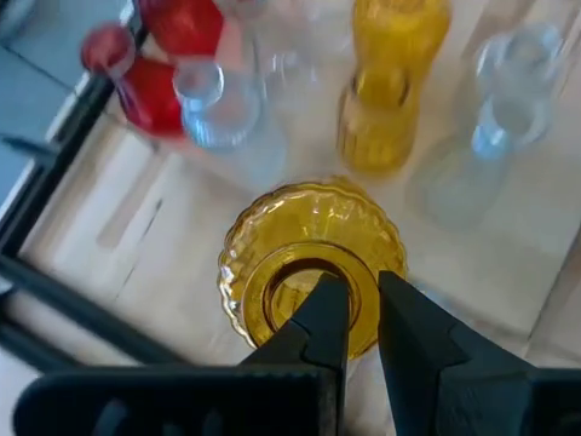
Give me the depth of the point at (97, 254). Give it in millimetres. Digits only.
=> 425
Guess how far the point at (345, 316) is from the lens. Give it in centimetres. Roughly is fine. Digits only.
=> 8
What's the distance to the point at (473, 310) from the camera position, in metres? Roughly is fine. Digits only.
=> 0.31
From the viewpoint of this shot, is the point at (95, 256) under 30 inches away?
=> yes
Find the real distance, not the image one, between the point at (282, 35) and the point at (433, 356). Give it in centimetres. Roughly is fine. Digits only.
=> 38
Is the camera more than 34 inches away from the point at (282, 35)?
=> no
